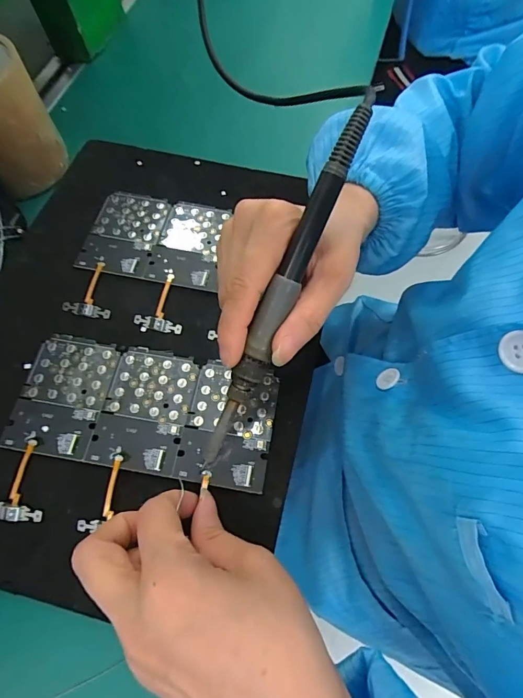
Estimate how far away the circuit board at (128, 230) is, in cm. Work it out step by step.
Edges: (142, 196), (108, 272)
True span ≈ 6.7 cm
Apparent span = sqrt((142 - 108)^2 + (272 - 196)^2) = 83 px
Focal length ≈ 400 px
Distance = focal length * true span / apparent span = 400 * 6.7 / 83 = 32.3 cm
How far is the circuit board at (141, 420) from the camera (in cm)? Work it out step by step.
Edges: (162, 352), (128, 470)
True span ≈ 8.0 cm
Apparent span = sqrt((162 - 128)^2 + (470 - 352)^2) = 123 px
Distance = focal length * true span / apparent span = 400 * 8.0 / 123 = 26.0 cm
